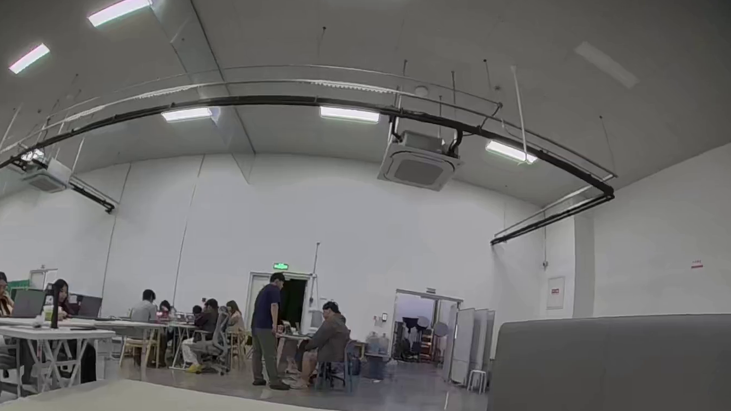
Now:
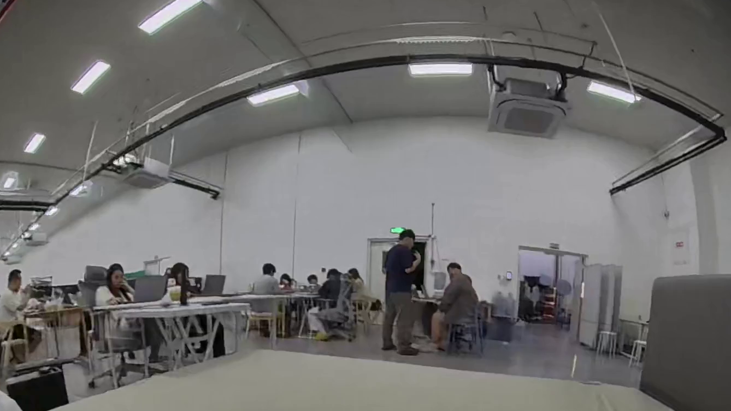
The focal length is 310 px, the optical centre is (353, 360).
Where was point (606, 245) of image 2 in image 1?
[483, 291]
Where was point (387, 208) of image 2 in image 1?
[274, 242]
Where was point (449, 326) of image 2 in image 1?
[322, 363]
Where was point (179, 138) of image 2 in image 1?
[87, 144]
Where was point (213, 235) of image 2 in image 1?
[101, 251]
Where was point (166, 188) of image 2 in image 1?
[64, 195]
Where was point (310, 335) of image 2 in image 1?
[183, 366]
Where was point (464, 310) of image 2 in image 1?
[336, 349]
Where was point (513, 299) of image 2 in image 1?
[387, 339]
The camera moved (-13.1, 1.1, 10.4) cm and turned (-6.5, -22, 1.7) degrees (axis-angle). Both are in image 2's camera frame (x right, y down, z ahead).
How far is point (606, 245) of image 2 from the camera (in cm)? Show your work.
Same point in image 1: (483, 291)
Lens distortion: too large to triangulate
Estimated depth ≈ 528.2 cm
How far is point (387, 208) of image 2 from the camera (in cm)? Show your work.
Same point in image 1: (274, 242)
Lens distortion: too large to triangulate
Estimated depth ≈ 673.1 cm
